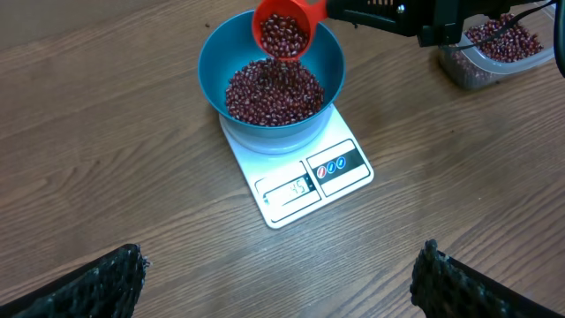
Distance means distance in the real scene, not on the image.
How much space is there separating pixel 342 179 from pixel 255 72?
7.21 inches

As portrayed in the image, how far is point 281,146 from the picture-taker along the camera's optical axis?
35.5 centimetres

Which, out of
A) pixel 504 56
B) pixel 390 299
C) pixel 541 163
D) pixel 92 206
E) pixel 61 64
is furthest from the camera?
pixel 61 64

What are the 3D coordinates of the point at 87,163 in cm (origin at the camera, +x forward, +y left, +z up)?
(39.1, 26.9, -0.5)

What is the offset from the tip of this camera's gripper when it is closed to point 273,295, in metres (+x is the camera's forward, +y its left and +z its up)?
(0.236, 0.011, -0.123)

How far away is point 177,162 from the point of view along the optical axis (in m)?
0.392

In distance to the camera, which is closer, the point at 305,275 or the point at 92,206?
the point at 305,275

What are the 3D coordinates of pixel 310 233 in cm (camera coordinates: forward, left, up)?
(35.7, -3.3, -9.1)

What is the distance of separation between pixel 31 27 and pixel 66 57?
6.8cm

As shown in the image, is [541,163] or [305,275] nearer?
[305,275]

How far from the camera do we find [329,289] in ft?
1.096

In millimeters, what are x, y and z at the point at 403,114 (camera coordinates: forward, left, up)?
(420, -175, 67)

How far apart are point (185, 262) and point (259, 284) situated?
9.2 cm

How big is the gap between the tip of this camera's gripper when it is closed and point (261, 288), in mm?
267

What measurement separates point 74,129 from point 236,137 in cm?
24.8

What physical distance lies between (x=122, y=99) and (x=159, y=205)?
0.181 m

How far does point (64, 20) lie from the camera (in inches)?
18.25

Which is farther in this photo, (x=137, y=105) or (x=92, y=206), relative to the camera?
(x=137, y=105)

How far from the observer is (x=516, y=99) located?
430 mm

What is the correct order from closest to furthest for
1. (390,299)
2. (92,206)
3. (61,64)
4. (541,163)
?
(390,299)
(92,206)
(541,163)
(61,64)

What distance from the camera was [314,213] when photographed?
366mm

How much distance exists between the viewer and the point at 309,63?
1.277 ft

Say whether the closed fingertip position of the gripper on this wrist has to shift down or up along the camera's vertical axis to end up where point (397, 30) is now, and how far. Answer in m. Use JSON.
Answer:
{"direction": "up", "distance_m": 0.146}

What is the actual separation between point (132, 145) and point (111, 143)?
0.031 meters

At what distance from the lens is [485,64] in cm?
36.8

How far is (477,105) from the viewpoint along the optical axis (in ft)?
1.397

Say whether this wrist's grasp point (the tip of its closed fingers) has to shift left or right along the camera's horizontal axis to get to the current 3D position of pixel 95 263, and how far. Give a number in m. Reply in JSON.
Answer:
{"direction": "left", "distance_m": 0.050}
